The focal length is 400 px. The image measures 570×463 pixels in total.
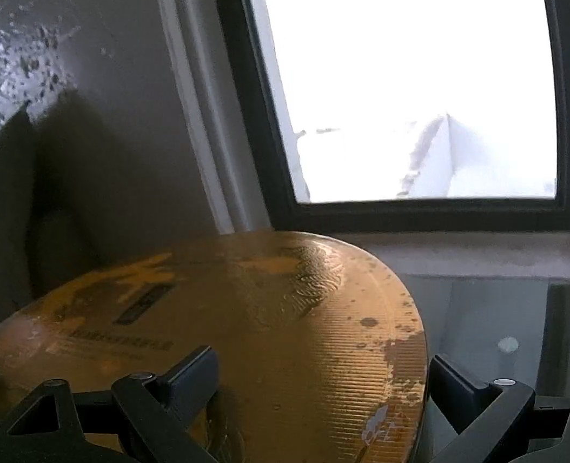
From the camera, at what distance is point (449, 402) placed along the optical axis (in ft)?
0.338

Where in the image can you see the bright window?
(405,63)

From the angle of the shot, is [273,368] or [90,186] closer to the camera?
[273,368]

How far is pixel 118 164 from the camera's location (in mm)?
644

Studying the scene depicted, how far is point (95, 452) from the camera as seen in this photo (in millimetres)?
60

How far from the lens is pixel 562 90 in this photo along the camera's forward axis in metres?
0.398

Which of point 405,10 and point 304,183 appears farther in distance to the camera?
point 304,183

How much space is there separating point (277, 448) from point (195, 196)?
20.17 inches

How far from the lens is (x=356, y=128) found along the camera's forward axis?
0.580 metres

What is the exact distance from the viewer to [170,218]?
2.054 ft

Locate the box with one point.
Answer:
(297, 317)

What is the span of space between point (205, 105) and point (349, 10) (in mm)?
246

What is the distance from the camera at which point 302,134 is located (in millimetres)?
624

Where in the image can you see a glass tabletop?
(497, 338)

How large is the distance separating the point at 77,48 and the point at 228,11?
0.275 m

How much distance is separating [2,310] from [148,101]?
42.0cm

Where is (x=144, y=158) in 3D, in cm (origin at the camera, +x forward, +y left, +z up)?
(61.1, 22.2, 11.8)

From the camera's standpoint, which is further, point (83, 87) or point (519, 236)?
point (83, 87)

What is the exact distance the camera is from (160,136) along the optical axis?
58.2 cm

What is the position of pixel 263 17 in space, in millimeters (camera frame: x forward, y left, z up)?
(573, 41, 336)
